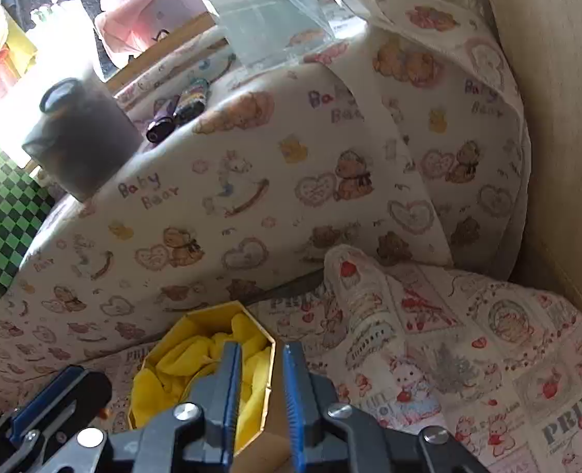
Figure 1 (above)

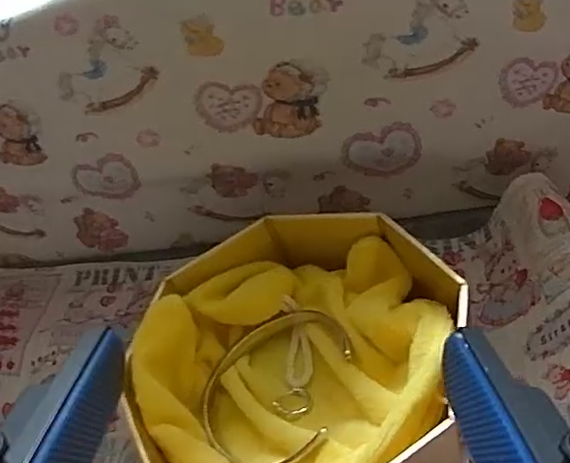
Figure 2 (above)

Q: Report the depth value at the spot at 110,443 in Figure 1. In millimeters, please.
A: 58 mm.
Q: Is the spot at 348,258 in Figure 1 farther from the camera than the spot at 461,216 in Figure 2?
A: No.
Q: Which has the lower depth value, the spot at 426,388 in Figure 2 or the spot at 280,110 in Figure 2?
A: The spot at 426,388 in Figure 2.
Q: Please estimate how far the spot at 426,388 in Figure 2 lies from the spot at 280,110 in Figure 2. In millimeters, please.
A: 132 mm.
